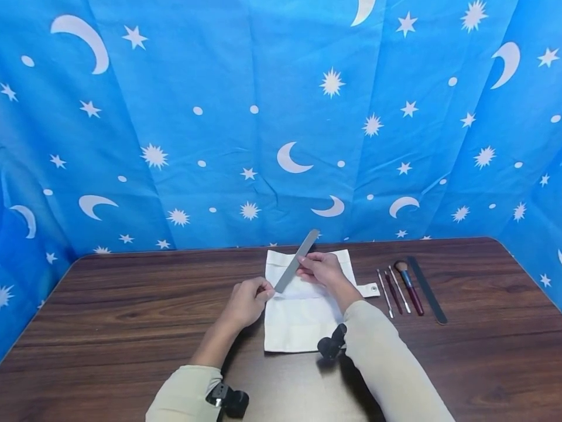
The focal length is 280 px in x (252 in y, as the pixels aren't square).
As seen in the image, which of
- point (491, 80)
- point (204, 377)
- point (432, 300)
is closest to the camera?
point (204, 377)

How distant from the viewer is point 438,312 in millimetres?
512

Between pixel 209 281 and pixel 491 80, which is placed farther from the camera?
pixel 209 281

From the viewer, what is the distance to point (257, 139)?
50.3cm

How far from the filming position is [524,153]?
508 millimetres

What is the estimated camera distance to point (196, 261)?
668 millimetres

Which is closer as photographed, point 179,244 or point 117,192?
point 117,192

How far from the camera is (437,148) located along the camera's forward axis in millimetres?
505

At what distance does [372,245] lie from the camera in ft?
2.20

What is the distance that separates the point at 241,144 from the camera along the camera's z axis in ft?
1.67

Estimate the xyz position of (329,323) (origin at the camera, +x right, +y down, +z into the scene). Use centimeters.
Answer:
(8.9, 23.0, 51.2)

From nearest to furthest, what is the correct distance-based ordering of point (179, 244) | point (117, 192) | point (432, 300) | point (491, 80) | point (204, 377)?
point (204, 377)
point (491, 80)
point (432, 300)
point (117, 192)
point (179, 244)

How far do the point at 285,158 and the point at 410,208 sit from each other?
31.2 cm

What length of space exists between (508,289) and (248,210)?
583 millimetres

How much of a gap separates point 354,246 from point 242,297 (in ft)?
1.01

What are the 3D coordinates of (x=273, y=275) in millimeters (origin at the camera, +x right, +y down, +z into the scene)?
(-16, 151, 604)

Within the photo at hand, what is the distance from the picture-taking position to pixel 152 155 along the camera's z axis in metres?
0.53

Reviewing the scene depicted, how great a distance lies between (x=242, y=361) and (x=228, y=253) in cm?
26.3

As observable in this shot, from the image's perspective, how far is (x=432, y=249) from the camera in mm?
645

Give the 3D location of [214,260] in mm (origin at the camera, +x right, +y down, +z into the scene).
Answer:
(-150, 124, 663)

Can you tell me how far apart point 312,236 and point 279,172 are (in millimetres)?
176

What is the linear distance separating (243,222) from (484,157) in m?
0.53

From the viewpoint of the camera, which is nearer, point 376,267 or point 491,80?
point 491,80
